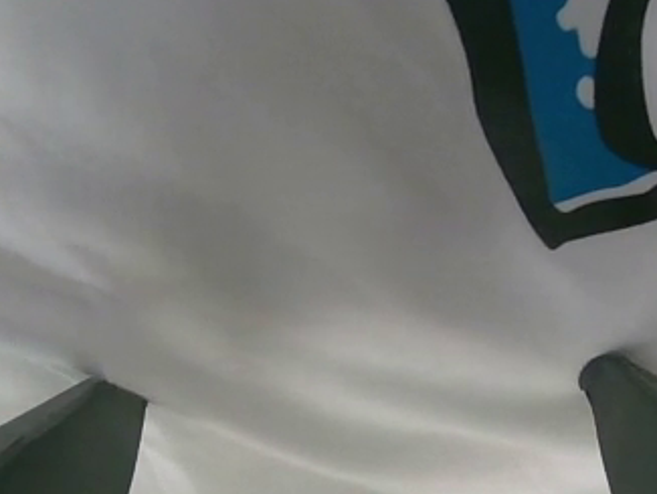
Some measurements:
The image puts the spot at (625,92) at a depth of 0.100 metres.
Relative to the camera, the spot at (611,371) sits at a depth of 0.137 metres.
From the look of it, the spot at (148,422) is 0.158 metres from the camera.
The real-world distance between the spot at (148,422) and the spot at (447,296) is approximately 0.069 metres.
